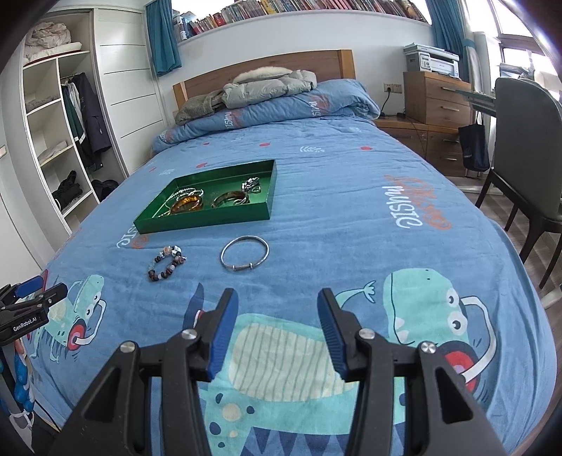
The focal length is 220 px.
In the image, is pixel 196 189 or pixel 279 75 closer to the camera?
pixel 196 189

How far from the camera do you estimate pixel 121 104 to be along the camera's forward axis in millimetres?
1117

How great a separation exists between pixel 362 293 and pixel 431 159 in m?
1.662

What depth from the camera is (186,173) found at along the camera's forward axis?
66.9 cm

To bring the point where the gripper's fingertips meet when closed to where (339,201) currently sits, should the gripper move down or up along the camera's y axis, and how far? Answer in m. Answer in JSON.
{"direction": "up", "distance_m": 0.100}

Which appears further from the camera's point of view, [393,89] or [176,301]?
[393,89]

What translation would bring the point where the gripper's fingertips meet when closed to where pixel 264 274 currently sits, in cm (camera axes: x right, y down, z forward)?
(-1.8, 1.3, 14.2)

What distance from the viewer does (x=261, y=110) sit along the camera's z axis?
1.162 metres

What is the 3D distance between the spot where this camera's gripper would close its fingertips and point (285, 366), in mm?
100

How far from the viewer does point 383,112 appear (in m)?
1.448

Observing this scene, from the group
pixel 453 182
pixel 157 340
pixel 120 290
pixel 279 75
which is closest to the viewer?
pixel 157 340

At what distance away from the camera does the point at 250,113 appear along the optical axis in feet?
3.851

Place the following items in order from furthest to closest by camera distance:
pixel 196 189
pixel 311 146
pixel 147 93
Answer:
pixel 147 93 > pixel 311 146 > pixel 196 189

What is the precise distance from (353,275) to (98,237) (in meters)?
0.640

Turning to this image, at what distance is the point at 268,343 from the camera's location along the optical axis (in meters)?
0.199

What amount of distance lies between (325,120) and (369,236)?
3.362ft

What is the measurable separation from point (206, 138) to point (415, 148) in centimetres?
147.0

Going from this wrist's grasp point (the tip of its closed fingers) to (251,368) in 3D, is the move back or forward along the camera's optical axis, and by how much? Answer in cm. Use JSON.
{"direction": "forward", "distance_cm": 5.3}

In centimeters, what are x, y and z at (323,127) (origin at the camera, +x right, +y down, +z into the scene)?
(21.7, -52.1, 92.7)

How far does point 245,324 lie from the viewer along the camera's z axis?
220mm

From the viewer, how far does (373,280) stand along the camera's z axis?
0.229 m

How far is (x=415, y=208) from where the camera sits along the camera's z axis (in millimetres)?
323

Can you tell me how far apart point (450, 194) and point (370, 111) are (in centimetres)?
104.5

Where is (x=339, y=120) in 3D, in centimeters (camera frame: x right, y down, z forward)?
(34.0, -64.5, 104.6)

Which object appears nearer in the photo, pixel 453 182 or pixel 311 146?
pixel 311 146

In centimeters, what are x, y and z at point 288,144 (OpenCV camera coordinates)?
(3.9, -33.5, 74.0)

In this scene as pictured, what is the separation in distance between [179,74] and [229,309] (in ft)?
7.194
